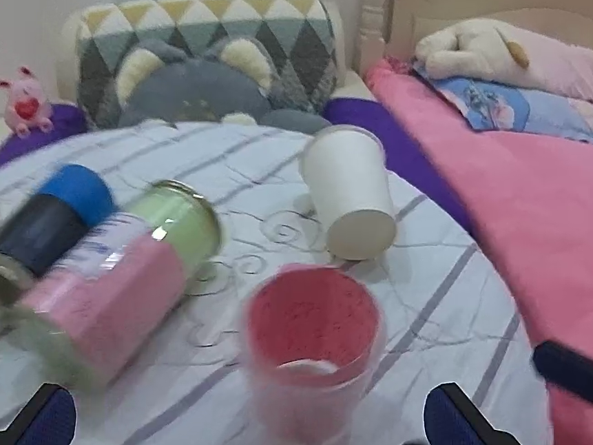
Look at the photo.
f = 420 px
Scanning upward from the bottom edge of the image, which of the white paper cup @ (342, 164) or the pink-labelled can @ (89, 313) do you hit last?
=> the white paper cup
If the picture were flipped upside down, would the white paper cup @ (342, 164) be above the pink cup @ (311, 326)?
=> no
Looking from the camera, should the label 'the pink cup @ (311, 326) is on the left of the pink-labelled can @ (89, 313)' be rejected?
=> yes
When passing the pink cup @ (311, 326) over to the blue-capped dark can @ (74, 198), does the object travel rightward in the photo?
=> no
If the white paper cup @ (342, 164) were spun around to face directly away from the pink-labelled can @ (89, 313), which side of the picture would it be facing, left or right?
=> right
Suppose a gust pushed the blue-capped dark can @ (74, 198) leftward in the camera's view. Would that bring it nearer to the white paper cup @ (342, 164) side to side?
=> no
